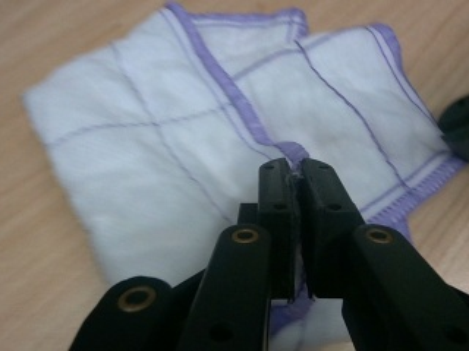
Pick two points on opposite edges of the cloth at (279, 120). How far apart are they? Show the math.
Actual size ≈ 16.3 cm
Opposite edges: (55, 169), (413, 92)
Apparent size = √((413 - 55)² + (169 - 92)²) = 366 px
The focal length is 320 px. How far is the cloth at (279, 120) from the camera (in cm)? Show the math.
Depth = focal length · actual size / apparent size = 320 · 16.3 / 366 = 14.3 cm
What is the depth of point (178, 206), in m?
0.12
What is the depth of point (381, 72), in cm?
15.8
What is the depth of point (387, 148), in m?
0.14
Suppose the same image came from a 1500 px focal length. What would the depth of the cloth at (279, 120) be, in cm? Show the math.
Depth = focal length · actual size / apparent size = 1500 · 16.3 / 366 = 66.8 cm
